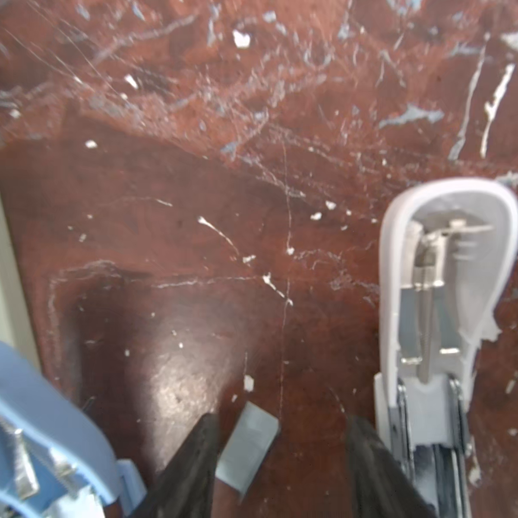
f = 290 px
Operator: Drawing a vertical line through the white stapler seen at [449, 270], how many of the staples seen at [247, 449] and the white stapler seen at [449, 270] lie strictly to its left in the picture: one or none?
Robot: One.
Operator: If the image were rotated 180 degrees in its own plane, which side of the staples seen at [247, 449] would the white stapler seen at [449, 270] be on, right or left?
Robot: Left.
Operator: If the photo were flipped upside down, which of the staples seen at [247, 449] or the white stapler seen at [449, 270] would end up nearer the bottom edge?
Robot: The white stapler.
